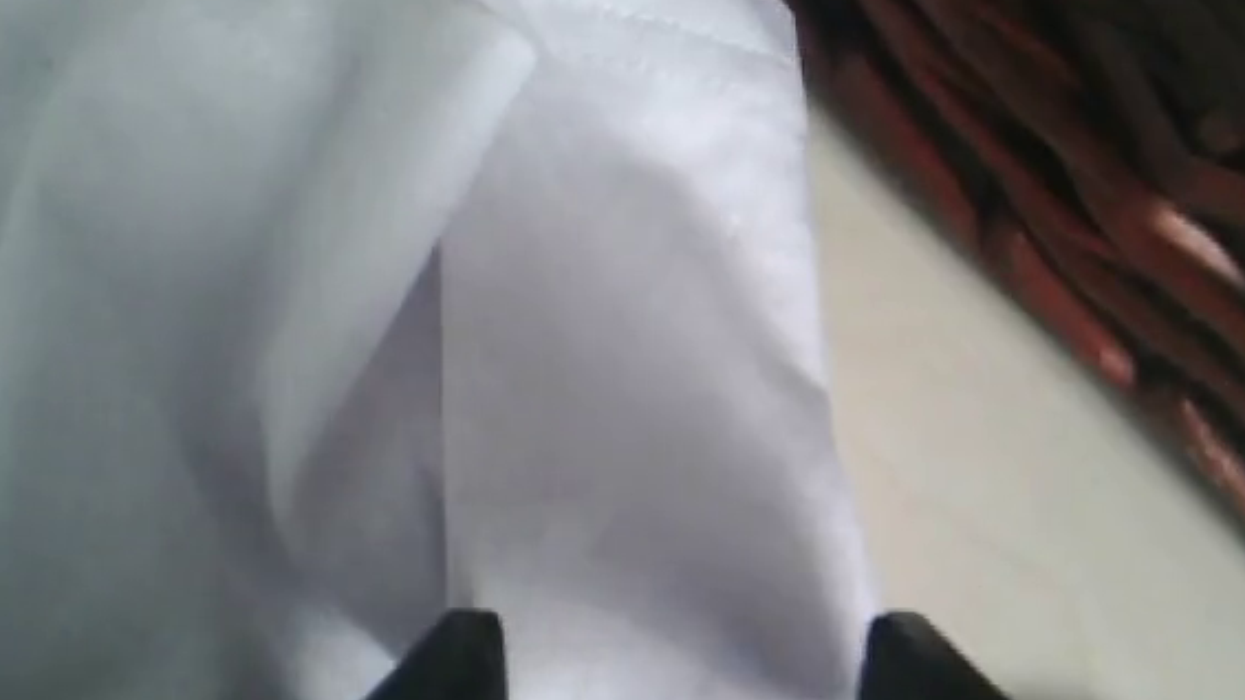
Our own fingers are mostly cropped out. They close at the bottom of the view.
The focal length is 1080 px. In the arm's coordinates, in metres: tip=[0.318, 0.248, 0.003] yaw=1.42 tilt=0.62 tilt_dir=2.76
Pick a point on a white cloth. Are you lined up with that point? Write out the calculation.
White cloth: at (278, 432)
Going straight down, the gripper lands at: (661, 688)
Gap right in the picture ≈ -0.049 m
Gap up in the picture ≈ 0.029 m
Picture right, in the arm's axes = (cos(yaw), sin(yaw)) = (cos(1.42), sin(1.42)) = (0.150, 0.989)
Picture up, in the arm's axes = (-sin(yaw), cos(yaw)) = (-0.989, 0.150)
Move = gap right × picture right + gap up × picture up = -0.049 × (0.150, 0.989) + 0.029 × (-0.989, 0.150) = (-0.036, -0.044) m
Goal = tip + move = (0.318, 0.248) + (-0.036, -0.044) = (0.282, 0.204) m
Length of the move = √((-0.036)² + (-0.044)²) = 0.057 m
Lined up (within 0.02 m)? 0.057 ≥ 0.02, so no
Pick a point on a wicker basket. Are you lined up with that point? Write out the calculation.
Wicker basket: at (1127, 95)
Going straight down, the gripper lands at: (661, 688)
Gap right in the picture ≈ 0.048 m
Gap up in the picture ≈ 0.070 m
Picture right, in the arm's axes = (cos(yaw), sin(yaw)) = (cos(1.42), sin(1.42)) = (0.150, 0.989)
Picture up, in the arm's axes = (-sin(yaw), cos(yaw)) = (-0.989, 0.150)
Move = gap right × picture right + gap up × picture up = 0.048 × (0.150, 0.989) + 0.070 × (-0.989, 0.150) = (-0.062, 0.058) m
Goal = tip + move = (0.318, 0.248) + (-0.062, 0.058) = (0.256, 0.306) m
Length of the move = √((-0.062)² + 0.058²) = 0.085 m
Lined up (within 0.02 m)? 0.085 ≥ 0.02, so no
